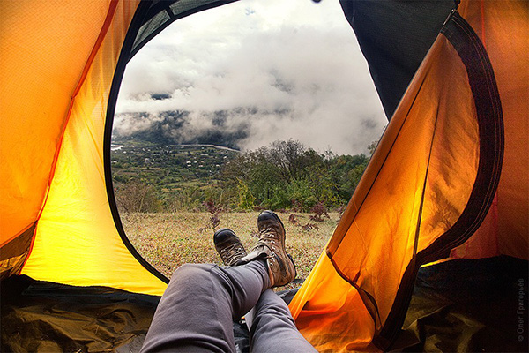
**Question:** What size is the hiking boot at pixel (272, 250) along its longest edge?
**Answer:** About 28.2 centimetres.

**Question:** Say the depth of the tent entrance flap at pixel (418, 184).
**Answer:** Looks like 91.4 centimetres.

